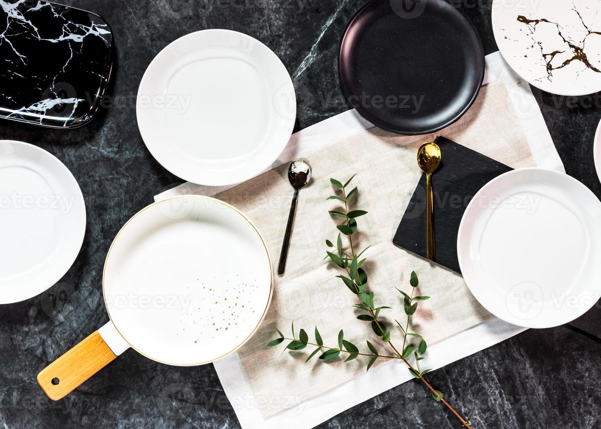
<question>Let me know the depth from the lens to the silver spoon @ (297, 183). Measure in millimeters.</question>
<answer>Approximately 629 mm</answer>
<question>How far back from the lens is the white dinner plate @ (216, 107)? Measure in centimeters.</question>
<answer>Approximately 63.1 cm</answer>
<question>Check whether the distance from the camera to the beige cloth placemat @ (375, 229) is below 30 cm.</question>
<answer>No</answer>
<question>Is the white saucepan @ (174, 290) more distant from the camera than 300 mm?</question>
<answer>Yes</answer>
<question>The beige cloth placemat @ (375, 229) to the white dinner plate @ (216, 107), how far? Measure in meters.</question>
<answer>Approximately 0.255 m</answer>
